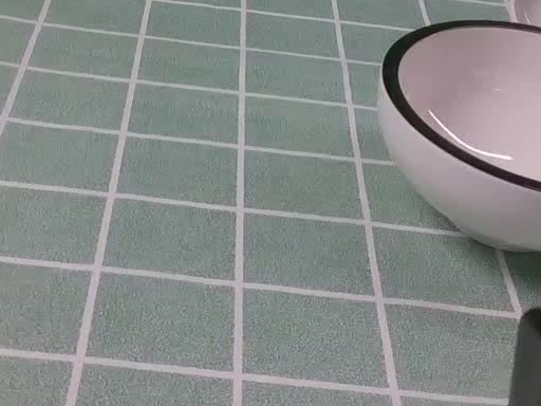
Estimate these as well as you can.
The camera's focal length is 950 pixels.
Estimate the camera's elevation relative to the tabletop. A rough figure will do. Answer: It's 22 cm up.
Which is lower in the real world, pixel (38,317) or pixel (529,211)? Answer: Pixel (38,317) is lower.
